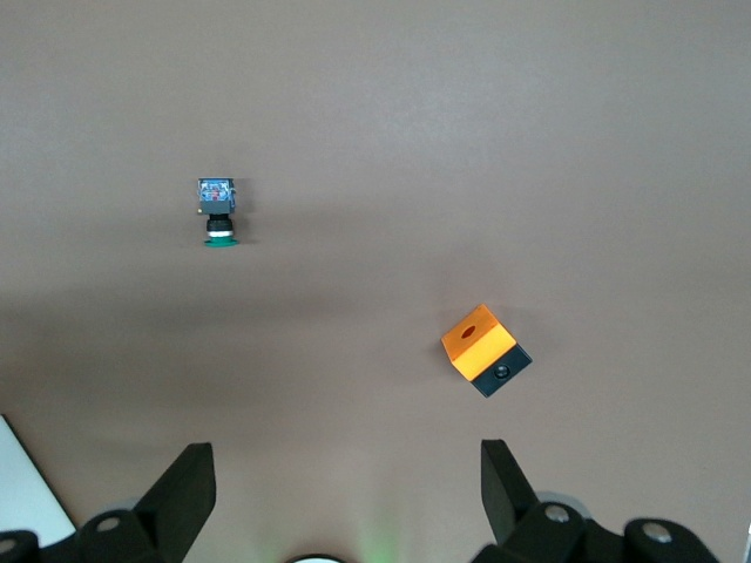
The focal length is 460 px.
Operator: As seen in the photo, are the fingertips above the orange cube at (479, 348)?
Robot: Nope.
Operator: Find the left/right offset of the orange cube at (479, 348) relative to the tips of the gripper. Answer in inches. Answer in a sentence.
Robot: The lateral move that lines the hand up with the orange cube at (479, 348) is 5.1 in to the right.
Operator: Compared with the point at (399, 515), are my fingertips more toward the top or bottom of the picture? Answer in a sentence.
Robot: The fingertips are nearer the top of the picture than the point at (399, 515).
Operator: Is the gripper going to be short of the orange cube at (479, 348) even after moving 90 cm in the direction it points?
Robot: nope
